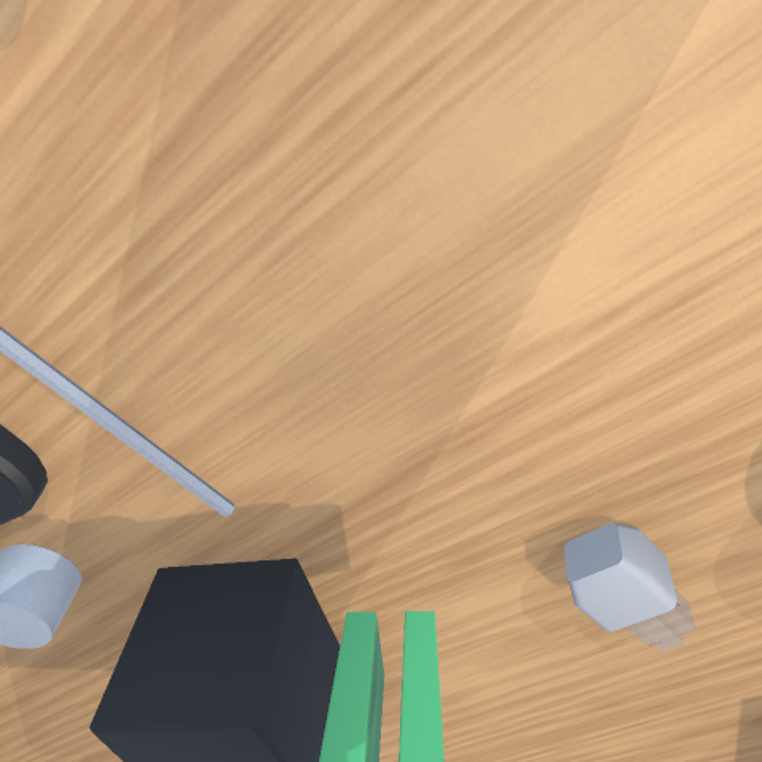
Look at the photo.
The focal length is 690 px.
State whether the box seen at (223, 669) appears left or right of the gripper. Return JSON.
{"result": "left"}
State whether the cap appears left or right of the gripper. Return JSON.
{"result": "left"}
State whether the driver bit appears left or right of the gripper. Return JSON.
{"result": "left"}
